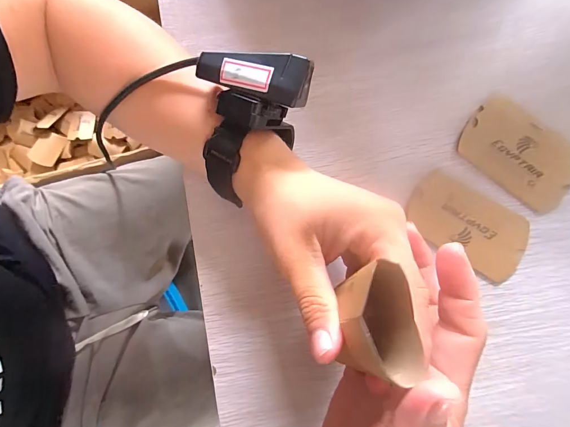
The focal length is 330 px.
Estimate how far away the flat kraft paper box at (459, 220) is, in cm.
27.1
